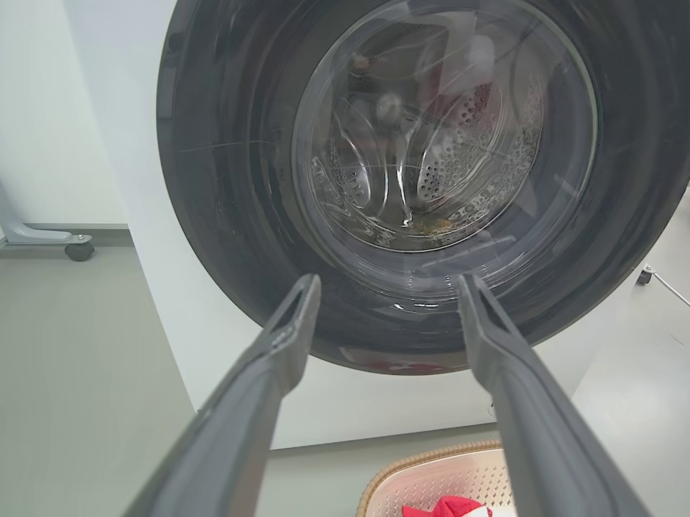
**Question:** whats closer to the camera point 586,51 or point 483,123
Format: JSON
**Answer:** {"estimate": "point 586,51"}

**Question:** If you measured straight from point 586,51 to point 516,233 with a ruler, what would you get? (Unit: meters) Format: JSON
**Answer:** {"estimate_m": 0.192}

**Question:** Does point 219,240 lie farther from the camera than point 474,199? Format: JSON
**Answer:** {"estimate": false}

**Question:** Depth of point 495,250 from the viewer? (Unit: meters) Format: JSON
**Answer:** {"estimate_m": 0.413}

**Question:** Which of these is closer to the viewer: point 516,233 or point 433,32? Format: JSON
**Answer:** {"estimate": "point 433,32"}

